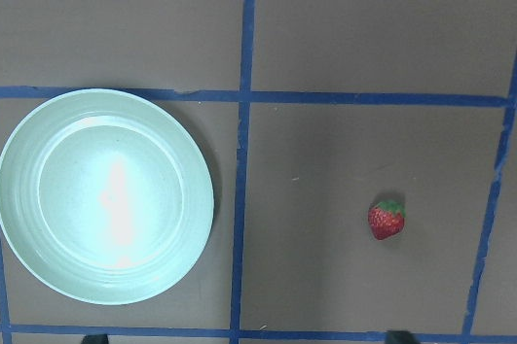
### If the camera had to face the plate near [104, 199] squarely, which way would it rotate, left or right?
left

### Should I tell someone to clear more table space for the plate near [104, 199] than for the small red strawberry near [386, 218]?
yes

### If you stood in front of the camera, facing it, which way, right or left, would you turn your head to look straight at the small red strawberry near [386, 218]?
left

